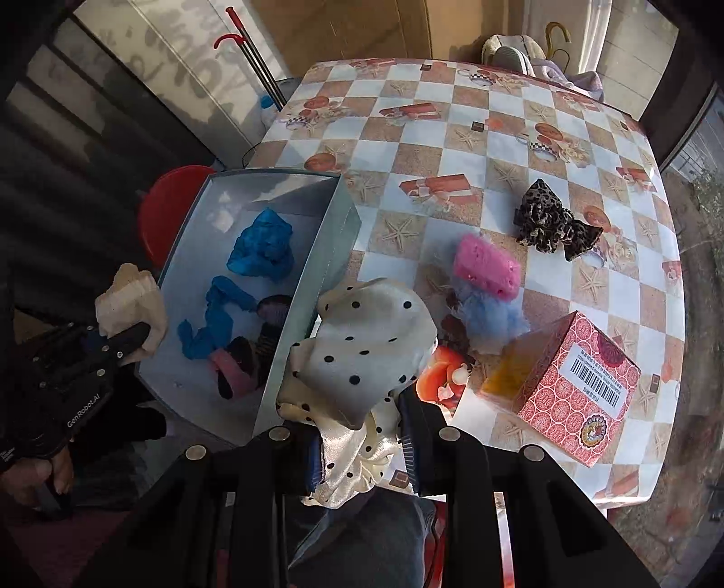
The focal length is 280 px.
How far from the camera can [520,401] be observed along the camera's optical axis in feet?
0.480

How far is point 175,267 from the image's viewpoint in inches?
11.86

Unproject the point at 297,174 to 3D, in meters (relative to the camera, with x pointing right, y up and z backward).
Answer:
(-0.073, 0.148, -0.277)

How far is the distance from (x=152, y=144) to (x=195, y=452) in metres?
1.316

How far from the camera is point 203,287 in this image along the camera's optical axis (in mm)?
361

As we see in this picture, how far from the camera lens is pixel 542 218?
0.263 m

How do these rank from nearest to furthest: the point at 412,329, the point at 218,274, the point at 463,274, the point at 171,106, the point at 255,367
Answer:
the point at 412,329 → the point at 463,274 → the point at 255,367 → the point at 218,274 → the point at 171,106

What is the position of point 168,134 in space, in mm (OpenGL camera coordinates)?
(-854, 758, -809)

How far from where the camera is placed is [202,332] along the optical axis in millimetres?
345

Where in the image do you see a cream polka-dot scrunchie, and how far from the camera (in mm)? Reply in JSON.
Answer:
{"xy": [362, 358], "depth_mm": 100}

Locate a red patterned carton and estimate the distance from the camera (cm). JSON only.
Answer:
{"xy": [575, 389], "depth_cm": 12.9}

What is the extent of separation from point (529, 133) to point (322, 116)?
0.362 meters

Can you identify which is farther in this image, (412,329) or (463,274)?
(463,274)

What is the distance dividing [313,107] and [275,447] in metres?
0.561

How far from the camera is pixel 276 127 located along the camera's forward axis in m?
0.435

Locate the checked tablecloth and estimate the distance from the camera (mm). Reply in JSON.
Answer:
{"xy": [453, 145], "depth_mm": 350}

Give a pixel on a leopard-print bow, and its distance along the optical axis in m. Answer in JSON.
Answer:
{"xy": [554, 222], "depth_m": 0.260}

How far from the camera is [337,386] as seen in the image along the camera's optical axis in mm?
93

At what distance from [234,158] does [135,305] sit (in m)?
1.288

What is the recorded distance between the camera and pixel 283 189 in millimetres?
314

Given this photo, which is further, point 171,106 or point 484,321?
point 171,106
